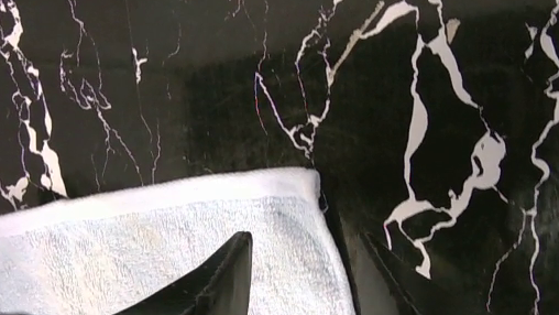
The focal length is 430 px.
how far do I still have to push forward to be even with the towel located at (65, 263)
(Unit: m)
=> 0.043 meters
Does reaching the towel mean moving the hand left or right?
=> left
